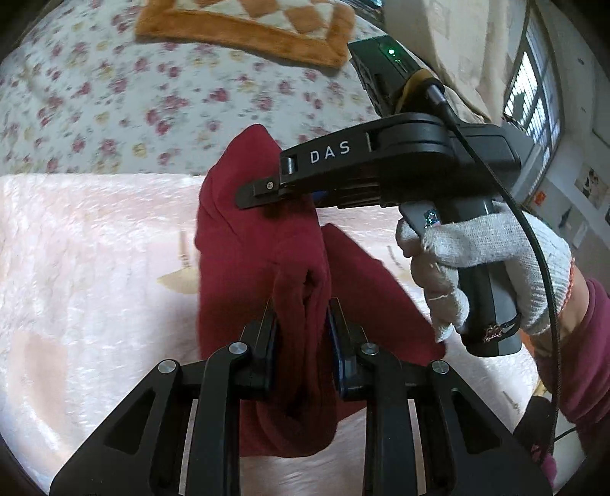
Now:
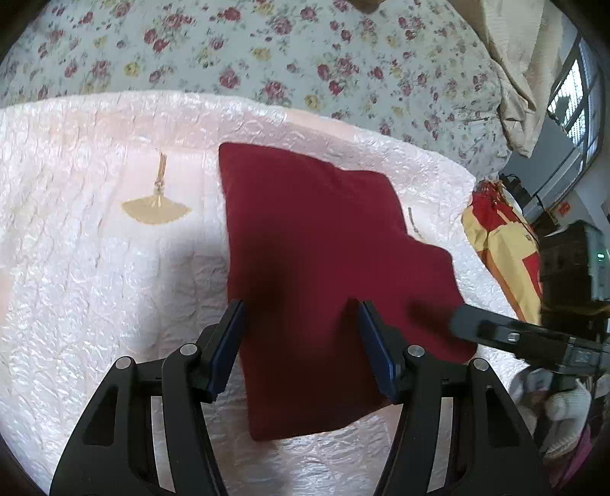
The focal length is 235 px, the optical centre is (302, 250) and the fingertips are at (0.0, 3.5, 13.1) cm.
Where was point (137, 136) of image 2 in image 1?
[156, 216]
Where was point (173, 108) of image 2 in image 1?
[186, 190]
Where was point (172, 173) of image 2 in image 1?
[193, 247]
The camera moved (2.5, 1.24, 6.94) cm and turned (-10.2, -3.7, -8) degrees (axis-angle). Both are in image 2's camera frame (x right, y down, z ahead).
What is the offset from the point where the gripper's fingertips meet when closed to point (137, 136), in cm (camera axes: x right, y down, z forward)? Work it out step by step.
In image 1: (156, 216)
Lens distortion: too large to triangulate
Depth ≈ 20.0 cm
Right of the camera ≈ -19.1 cm
Down from the camera ≈ -13.2 cm
Offset = (right, down, depth) - fingertips = (-19.1, -13.2, 20.0) - (0.0, 3.5, 13.1) = (-19.1, -16.7, 6.9) cm
Between the fingers? no
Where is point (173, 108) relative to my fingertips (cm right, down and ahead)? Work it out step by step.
In image 1: (186, 190)
Lens distortion: too large to triangulate
Depth ≈ 19.9 cm
Right of the camera ≈ -14.5 cm
Down from the camera ≈ -15.9 cm
Offset = (right, down, depth) - fingertips = (-14.5, -15.9, 19.9) - (0.0, 3.5, 13.1) = (-14.5, -19.4, 6.8) cm
Between the fingers? no
